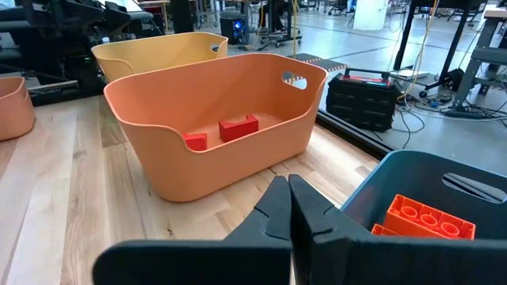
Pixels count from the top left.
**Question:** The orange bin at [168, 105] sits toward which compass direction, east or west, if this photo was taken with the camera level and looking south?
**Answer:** east

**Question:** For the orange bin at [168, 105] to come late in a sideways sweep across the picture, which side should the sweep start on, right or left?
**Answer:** right

